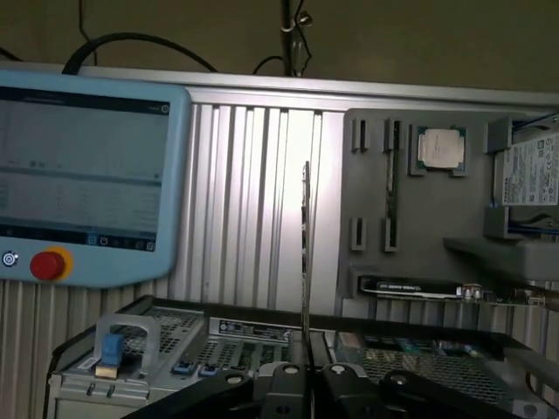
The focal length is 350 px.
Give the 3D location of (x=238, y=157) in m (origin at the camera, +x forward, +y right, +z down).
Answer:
(0.401, -0.048, -0.065)

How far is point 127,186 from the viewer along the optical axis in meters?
0.37

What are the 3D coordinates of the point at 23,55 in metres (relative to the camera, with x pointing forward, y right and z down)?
(1.273, -0.957, -0.592)

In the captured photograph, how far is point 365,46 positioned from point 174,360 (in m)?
1.27

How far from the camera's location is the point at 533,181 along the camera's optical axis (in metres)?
0.32

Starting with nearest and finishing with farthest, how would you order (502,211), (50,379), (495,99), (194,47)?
(50,379) → (502,211) → (495,99) → (194,47)

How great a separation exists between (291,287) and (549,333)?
0.30m

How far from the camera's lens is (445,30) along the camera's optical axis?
123.3 cm

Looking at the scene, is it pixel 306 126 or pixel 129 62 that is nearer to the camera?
pixel 306 126

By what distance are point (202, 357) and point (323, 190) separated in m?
0.22

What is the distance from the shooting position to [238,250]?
0.41 metres

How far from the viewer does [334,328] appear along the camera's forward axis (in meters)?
0.39

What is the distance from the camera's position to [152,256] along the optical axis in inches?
14.45

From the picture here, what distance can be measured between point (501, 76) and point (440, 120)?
111.8cm

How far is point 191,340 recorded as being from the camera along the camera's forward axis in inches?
12.67

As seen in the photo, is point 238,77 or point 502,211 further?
point 238,77

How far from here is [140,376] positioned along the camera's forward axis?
246 mm

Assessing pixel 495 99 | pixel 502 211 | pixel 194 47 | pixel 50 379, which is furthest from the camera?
pixel 194 47

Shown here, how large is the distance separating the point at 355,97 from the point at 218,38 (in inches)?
40.80

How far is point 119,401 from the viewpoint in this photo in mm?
235

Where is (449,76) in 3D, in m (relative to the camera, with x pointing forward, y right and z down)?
(1.232, 0.617, -0.497)

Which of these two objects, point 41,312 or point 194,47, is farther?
point 194,47

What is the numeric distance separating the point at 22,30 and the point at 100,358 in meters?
1.54
